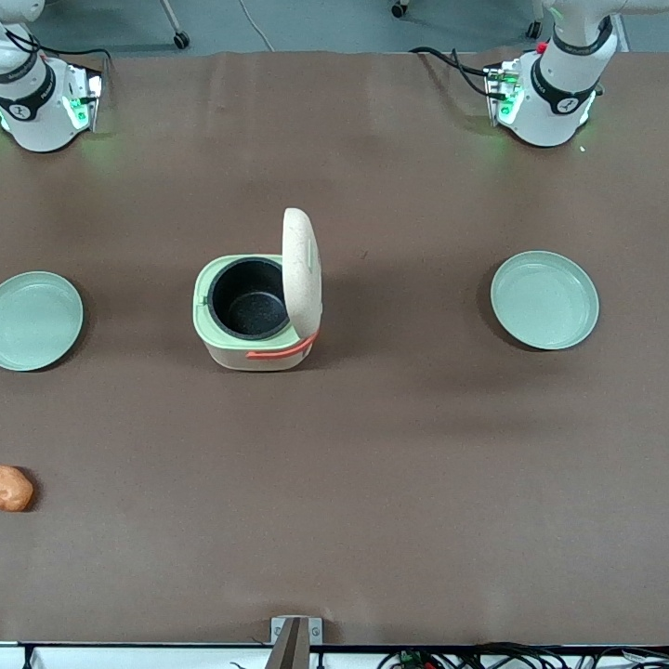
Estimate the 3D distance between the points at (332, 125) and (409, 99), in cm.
18.4
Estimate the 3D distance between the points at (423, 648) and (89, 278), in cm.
88.0
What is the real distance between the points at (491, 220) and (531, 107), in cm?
23.5
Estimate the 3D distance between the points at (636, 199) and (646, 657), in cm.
83.5
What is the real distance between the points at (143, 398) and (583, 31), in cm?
97.3
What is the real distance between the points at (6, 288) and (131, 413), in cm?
35.2
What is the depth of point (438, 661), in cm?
94.3
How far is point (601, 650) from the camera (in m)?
0.95
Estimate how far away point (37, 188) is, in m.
1.27
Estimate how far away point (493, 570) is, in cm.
99.0
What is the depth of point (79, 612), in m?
0.98
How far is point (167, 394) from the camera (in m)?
1.11
